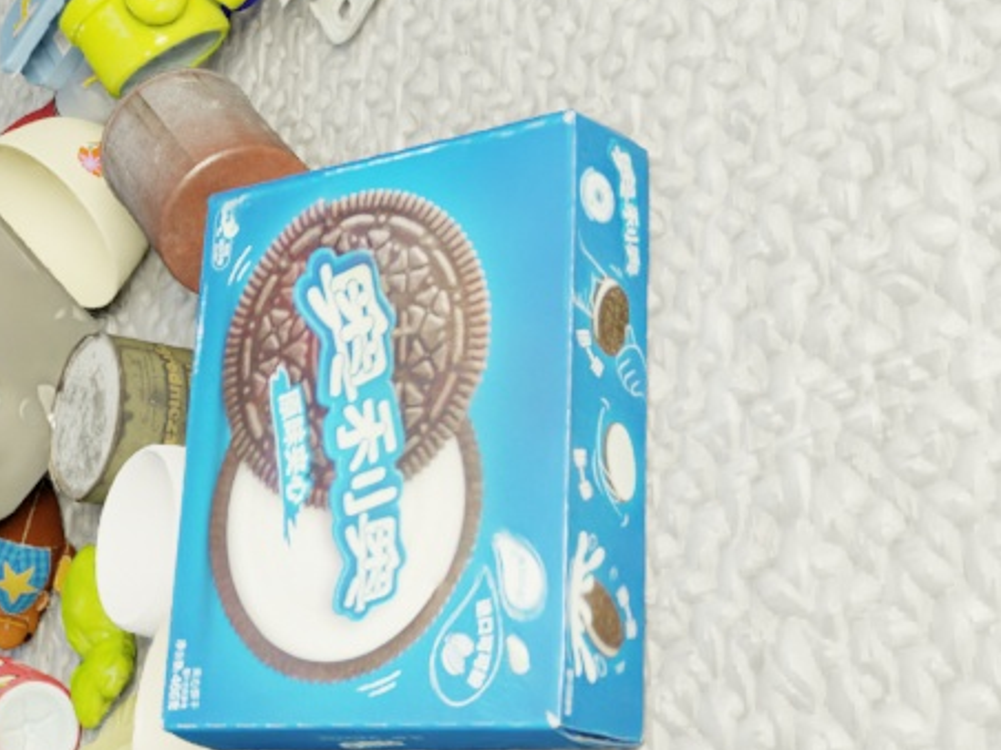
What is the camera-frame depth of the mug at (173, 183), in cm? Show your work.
Edges: (193, 68), (197, 291)
Actual size across the line of sight ≈ 11.7 cm
Apparent size = √((197 - 193)² + (291 - 68)²) = 223 px
Focal length ≈ 2030 px
Depth = focal length × actual size / apparent size = 2030 × 11.7 / 223 = 106.5 cm
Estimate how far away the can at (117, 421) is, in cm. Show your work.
Edges: (98, 333), (98, 505)
Actual size across the line of sight ≈ 9.1 cm
Apparent size = 505 - 333 = 172 px
Depth = focal length × actual size / apparent size = 2030 × 9.1 / 172 = 107.4 cm
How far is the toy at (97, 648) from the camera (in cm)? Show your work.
Edges: (82, 547), (102, 721)
Actual size across the line of sight ≈ 9.6 cm
Apparent size = √((102 - 82)² + (721 - 547)²) = 175 px
Depth = focal length × actual size / apparent size = 2030 × 9.6 / 175 = 111.4 cm
